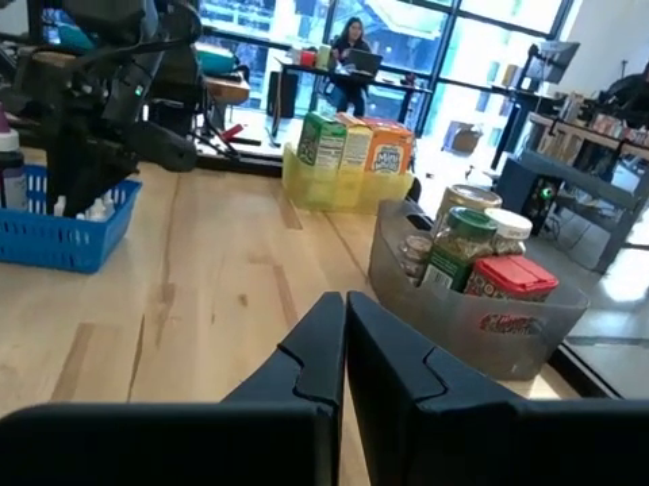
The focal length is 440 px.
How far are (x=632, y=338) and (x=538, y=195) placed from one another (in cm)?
139.5

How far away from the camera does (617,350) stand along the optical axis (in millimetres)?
2181

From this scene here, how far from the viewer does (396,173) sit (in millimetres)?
668

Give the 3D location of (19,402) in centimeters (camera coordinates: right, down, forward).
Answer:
(-18.2, 9.6, 25.6)

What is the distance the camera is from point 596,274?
3.04 meters

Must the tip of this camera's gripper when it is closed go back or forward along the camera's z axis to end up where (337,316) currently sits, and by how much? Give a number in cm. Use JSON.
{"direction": "back", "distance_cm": 2.0}

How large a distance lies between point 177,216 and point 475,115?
14.496 ft

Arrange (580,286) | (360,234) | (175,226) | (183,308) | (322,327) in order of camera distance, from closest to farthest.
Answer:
(322,327) → (183,308) → (175,226) → (360,234) → (580,286)

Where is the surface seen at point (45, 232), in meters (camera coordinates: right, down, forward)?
(-0.231, -0.008, 0.355)

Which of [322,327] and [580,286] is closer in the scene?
[322,327]

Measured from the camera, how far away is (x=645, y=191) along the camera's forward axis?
3.00 meters

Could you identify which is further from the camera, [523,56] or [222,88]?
[523,56]

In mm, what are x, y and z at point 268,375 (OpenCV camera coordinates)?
(-8, 20, 65)

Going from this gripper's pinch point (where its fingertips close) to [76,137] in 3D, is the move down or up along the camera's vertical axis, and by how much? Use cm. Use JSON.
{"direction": "up", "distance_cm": 11.4}

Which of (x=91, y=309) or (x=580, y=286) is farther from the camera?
(x=580, y=286)

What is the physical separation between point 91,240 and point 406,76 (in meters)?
4.23

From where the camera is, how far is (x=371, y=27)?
395.4 cm

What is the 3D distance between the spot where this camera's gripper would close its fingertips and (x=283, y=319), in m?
0.29

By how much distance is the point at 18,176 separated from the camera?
0.40 meters

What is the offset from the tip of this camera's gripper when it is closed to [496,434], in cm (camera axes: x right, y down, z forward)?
(0.8, 0.0, -7.0)

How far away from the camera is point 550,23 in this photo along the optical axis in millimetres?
4018

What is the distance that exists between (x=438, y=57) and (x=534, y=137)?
3.799 ft

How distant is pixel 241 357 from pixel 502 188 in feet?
12.13

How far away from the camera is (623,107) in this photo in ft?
10.08

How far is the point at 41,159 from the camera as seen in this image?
0.60 m

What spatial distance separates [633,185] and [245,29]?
319.8 cm

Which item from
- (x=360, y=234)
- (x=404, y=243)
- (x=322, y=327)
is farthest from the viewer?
(x=360, y=234)
